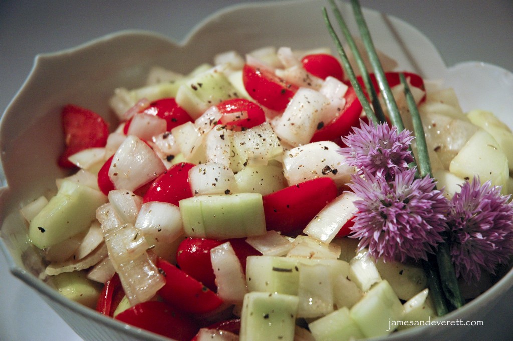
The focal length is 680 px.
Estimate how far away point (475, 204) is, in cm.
20.4
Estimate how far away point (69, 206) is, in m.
0.22
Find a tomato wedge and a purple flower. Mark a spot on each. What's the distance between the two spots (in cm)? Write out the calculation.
Tomato wedge: pixel (202, 260), depth ~ 20.5 cm
Purple flower: pixel (399, 216), depth ~ 19.8 cm
Difference in the image plane ~ 5.9 cm
Depth difference = 20.5 - 19.8 = 0.7 cm
Total distance = sqrt(difference in the image plane**2 + depth difference**2) = sqrt(5.9**2 + 0.7**2) = 5.9 cm
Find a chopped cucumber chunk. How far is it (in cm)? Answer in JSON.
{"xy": [223, 215], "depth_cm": 20.5}
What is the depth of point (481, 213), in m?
0.20
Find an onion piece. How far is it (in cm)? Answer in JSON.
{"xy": [134, 263], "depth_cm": 20.3}
